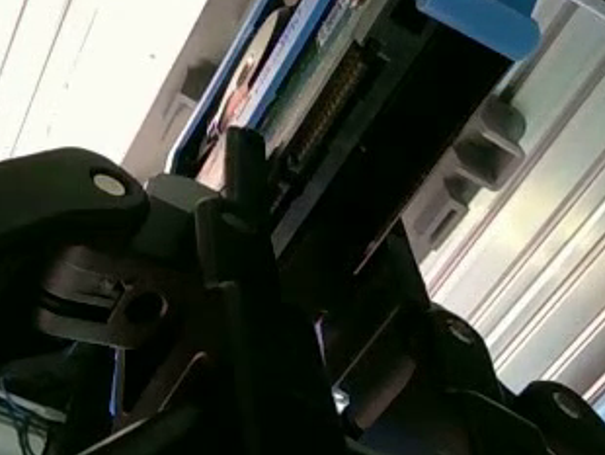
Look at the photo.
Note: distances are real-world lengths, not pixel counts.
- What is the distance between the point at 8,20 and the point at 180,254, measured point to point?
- About 15.6 in, straight-line.
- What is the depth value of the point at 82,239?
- I'd estimate 4.0 in.
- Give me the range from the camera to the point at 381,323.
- Somewhere near 5.3 in.
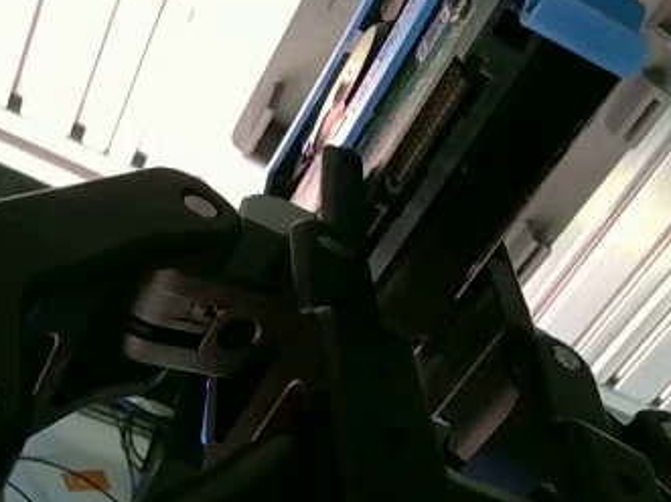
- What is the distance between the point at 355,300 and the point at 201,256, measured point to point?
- About 0.9 in, straight-line.
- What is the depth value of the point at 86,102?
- I'd estimate 19.1 in.
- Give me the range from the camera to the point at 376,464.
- Somewhere near 3.2 in.
